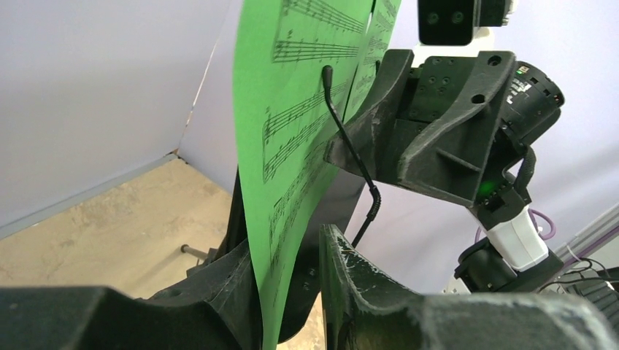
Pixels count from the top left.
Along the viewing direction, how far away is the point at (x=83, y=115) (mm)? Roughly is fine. 591
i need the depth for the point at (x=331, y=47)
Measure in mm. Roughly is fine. 164
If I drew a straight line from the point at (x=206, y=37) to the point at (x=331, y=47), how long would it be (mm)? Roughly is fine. 752
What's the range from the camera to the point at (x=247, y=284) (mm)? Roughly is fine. 89
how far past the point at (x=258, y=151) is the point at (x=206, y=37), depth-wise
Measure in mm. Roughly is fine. 693
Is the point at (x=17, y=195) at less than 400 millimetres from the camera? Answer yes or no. no
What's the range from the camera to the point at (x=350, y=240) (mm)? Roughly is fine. 943
